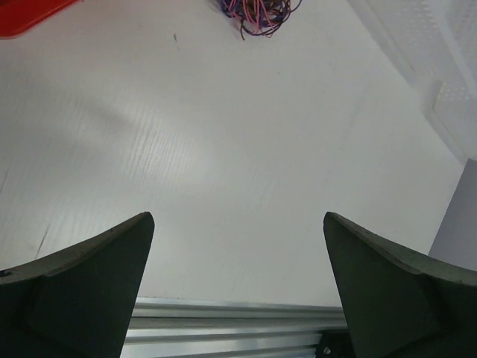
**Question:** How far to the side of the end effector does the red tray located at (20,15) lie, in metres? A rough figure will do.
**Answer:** left: 0.12 metres

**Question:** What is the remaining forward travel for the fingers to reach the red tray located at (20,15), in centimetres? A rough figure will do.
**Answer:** approx. 9 centimetres

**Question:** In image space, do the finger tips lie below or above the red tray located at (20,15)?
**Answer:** below

